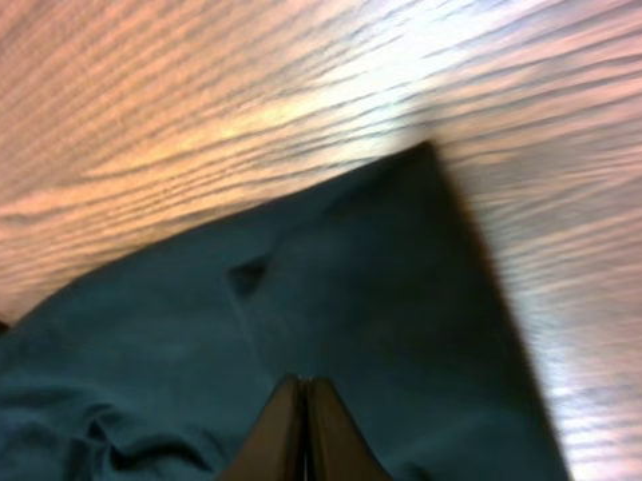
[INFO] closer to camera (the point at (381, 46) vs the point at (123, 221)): The point at (381, 46)
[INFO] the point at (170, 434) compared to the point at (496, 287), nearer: The point at (496, 287)
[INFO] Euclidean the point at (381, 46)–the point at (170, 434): 0.227m
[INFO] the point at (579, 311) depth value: 0.186m
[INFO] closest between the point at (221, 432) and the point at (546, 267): The point at (546, 267)
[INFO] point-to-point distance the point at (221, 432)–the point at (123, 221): 0.127m
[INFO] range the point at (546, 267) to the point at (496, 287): 0.021m
